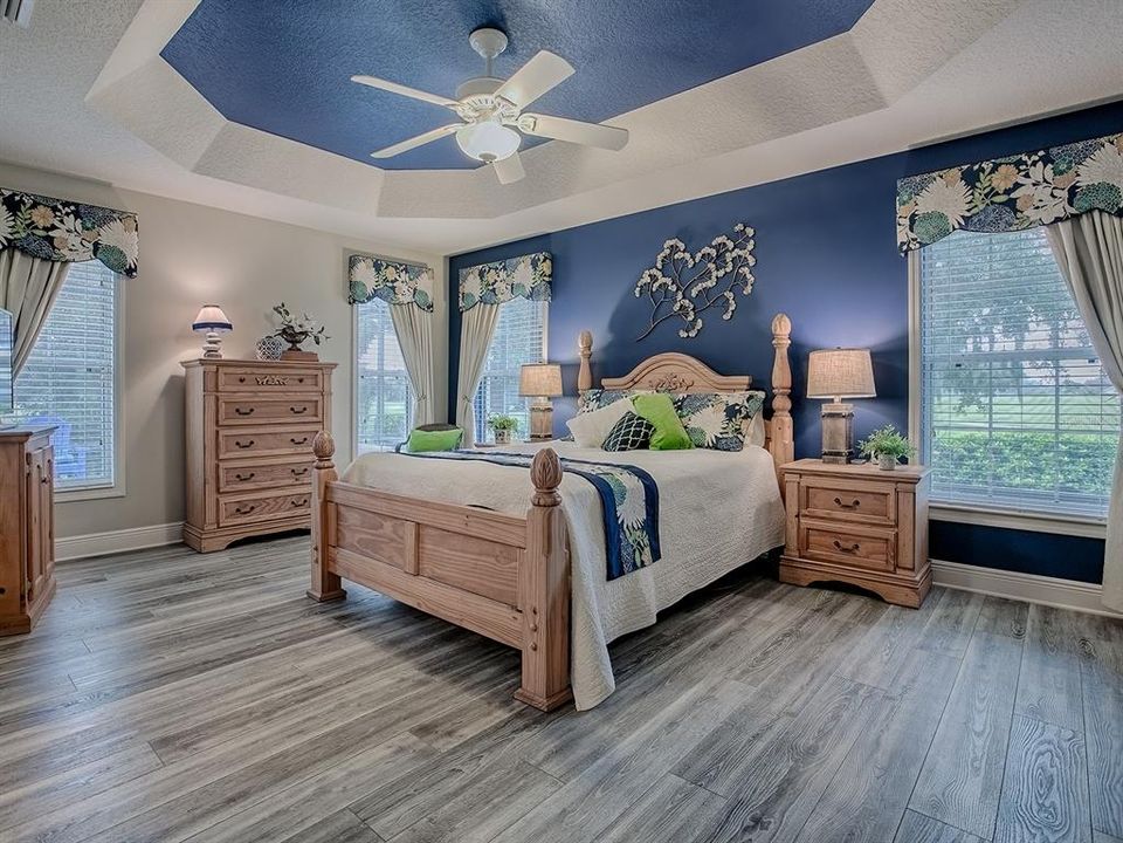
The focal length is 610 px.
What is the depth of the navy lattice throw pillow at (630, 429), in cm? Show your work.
Opposite edges: (601, 444), (649, 444)
Actual size ≈ 30.8 cm
Apparent size = 649 − 601 = 48 px
Distance from the camera = focal length × actual size / apparent size = 610 × 30.8 / 48 = 391.4 cm
